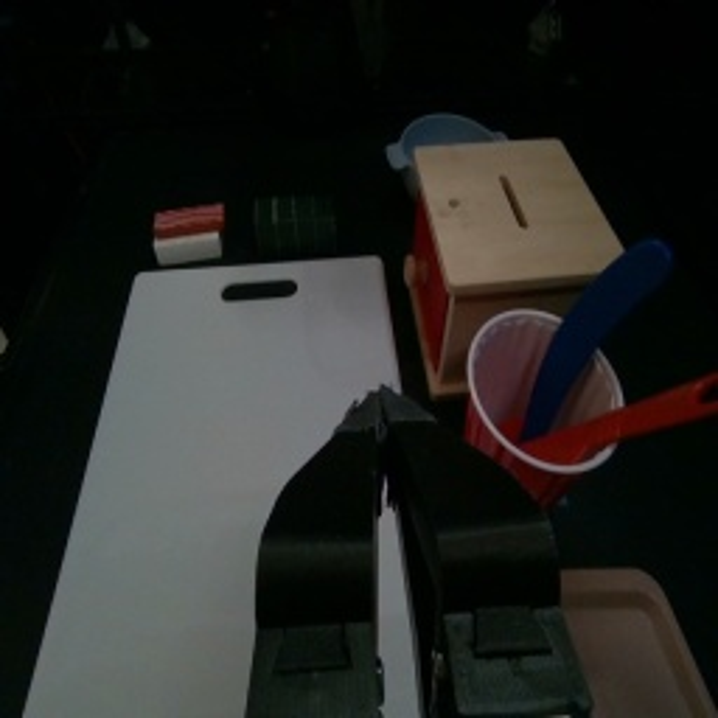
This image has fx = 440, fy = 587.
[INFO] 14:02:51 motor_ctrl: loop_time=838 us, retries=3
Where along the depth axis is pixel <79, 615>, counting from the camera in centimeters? 30.0
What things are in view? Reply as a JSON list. ["white cutting board", "wooden box with a slot", "red cup", "blue utensil", "red utensil", "light blue bowl", "red and white block-like item", "dark green block-like item", "pinkish tray", "black gripper"]
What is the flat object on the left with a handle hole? A white cutting board.
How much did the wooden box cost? Can't tell from the photo.
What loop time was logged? 838 us
